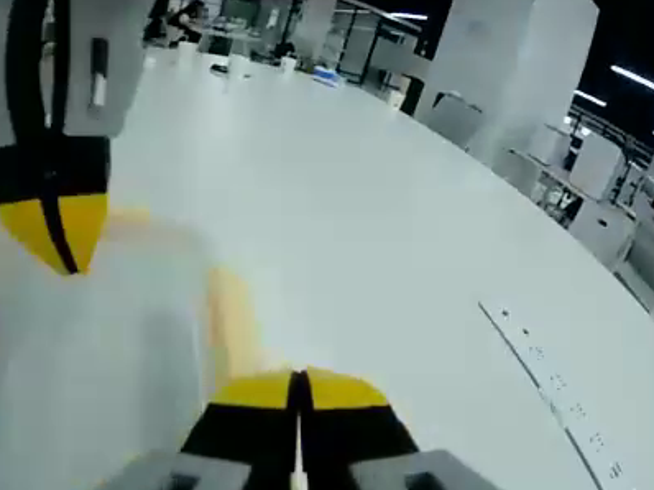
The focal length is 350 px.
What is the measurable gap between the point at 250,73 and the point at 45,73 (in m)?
1.32

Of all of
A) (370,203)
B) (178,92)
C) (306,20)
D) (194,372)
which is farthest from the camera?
(306,20)

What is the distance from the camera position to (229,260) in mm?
294

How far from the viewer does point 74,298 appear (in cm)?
19.6

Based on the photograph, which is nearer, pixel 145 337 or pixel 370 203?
pixel 145 337

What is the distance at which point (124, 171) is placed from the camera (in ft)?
1.15

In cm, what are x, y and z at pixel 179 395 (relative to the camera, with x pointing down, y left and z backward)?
(9.1, 8.5, -17.8)

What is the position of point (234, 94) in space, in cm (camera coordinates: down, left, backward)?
(-39.8, 24.3, -83.1)

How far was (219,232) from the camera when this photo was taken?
32.1 centimetres

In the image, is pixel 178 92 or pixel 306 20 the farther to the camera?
pixel 306 20

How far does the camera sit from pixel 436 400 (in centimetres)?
23.7

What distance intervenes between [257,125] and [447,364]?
555mm

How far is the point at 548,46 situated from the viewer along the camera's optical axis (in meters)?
2.17

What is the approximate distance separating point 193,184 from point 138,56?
310 millimetres

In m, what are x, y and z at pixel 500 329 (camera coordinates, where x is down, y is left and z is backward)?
(0.094, -0.189, -0.336)

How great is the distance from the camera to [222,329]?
0.23 meters

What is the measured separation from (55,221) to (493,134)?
2.97 metres

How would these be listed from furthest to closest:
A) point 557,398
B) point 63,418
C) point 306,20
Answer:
1. point 306,20
2. point 557,398
3. point 63,418

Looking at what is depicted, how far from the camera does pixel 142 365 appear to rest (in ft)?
0.60

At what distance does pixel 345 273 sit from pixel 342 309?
0.172ft

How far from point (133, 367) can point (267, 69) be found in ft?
5.12

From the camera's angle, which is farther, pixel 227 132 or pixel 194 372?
pixel 227 132

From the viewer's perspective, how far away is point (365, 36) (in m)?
5.08
